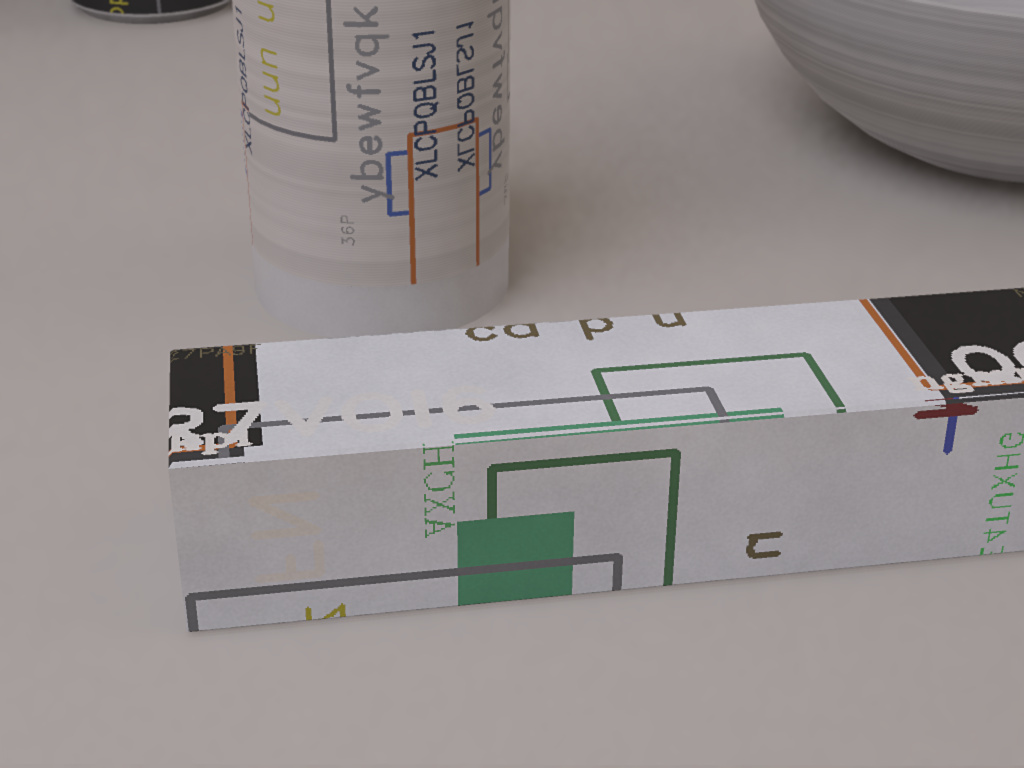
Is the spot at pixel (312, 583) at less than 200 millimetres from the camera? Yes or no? no
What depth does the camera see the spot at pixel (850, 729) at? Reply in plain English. Seen from the camera, the spot at pixel (850, 729) lies at a depth of 297 millimetres.
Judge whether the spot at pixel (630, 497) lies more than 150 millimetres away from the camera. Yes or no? yes
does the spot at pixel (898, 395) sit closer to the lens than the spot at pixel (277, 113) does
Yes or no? yes
